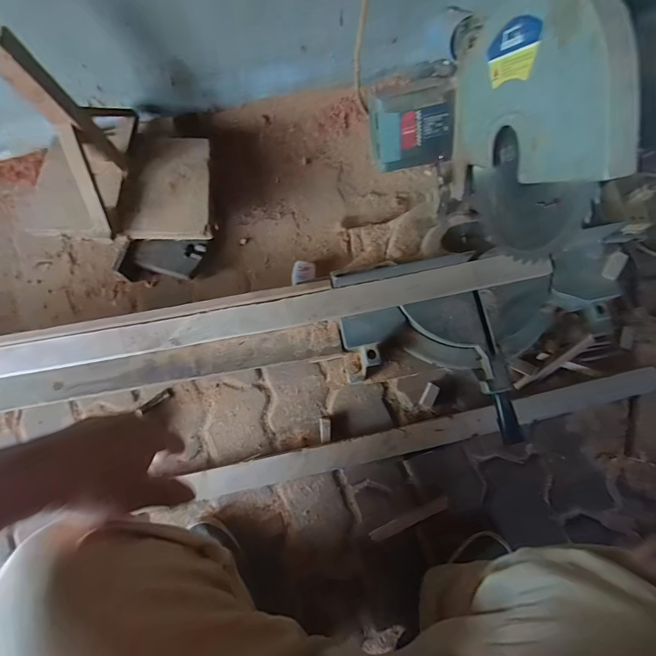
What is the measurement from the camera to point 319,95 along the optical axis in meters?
0.742

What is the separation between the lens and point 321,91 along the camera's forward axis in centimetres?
73.9

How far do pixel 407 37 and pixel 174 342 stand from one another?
0.651 m

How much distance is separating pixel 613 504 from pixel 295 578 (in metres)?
0.550

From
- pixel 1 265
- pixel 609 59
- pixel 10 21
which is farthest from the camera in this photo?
pixel 1 265

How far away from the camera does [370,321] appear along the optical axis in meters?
0.592

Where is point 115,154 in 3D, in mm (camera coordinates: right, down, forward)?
(-358, -291, 608)

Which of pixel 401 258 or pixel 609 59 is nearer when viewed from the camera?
pixel 609 59

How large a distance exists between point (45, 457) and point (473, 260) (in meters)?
0.565

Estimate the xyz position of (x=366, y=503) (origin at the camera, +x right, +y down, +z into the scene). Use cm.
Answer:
(6.6, 30.1, 61.8)

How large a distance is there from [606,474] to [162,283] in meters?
0.875

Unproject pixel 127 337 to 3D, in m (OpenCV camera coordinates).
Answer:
(-0.304, 0.014, 0.548)

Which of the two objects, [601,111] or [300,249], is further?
[300,249]

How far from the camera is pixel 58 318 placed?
69.0 centimetres

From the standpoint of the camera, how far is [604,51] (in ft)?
0.849

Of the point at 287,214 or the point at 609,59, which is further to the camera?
the point at 287,214

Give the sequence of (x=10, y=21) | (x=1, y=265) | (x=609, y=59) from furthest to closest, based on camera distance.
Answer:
(x=1, y=265)
(x=10, y=21)
(x=609, y=59)

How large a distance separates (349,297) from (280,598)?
50.7 centimetres

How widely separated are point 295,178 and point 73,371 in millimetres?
532

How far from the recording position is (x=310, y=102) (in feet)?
2.444

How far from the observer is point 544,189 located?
14.25 inches

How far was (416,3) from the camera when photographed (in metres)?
0.594

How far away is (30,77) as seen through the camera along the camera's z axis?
46.6 cm
